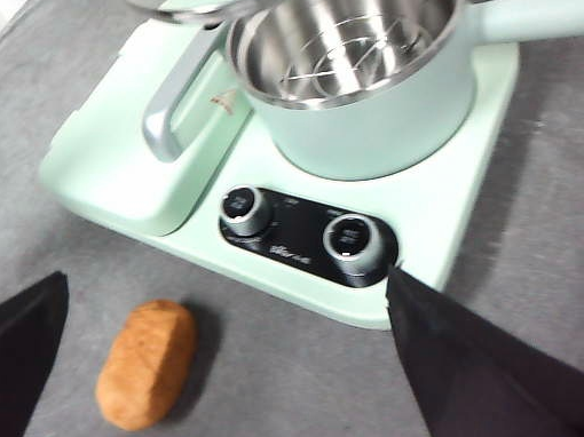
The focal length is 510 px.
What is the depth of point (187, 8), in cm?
32.0
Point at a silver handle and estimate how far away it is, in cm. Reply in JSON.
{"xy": [165, 147], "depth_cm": 39.3}
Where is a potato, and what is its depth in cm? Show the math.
Pixel: (144, 371)
Endpoints: (111, 350), (185, 380)
Size in pixels = sqrt((185 - 111)^2 + (380 - 350)^2) = 80 px
True size: about 5.8 cm
Depth = focal length * true size / size in pixels = 510 * 5.8 / 80 = 37.0 cm
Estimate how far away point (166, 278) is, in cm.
45.2
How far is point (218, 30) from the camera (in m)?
0.410
